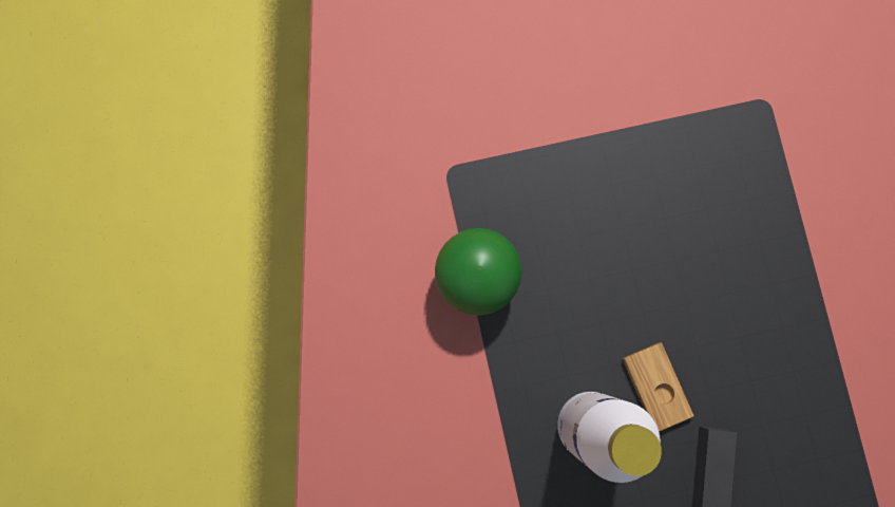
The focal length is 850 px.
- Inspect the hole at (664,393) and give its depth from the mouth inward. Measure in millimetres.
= 6
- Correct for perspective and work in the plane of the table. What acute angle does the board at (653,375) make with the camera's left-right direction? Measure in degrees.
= 67
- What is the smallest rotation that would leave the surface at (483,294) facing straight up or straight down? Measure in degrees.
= 36
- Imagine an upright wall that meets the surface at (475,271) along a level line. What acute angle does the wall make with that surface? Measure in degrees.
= 82
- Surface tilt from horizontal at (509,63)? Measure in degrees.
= 0
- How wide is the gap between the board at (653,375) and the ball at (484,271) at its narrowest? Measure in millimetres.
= 103
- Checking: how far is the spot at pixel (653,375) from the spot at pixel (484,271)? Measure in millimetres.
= 166
